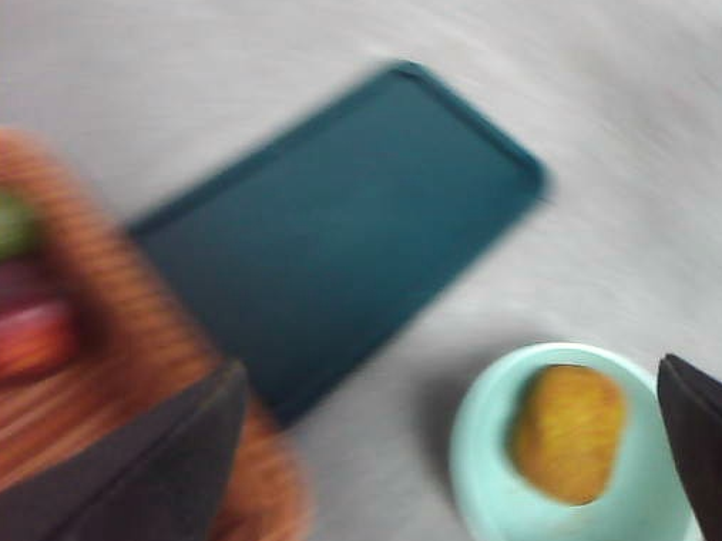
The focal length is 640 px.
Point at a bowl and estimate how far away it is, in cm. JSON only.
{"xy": [487, 449], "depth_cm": 36.4}
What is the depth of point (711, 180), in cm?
48.4
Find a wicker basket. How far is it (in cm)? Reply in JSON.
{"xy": [117, 377], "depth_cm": 34.9}
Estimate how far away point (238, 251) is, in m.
0.40
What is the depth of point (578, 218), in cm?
45.2
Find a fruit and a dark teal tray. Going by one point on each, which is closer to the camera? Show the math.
Fruit: pixel (566, 432), depth: about 32.9 cm
Dark teal tray: pixel (345, 235), depth: about 41.9 cm
Comparison: 32.9 < 41.9
Closer: fruit
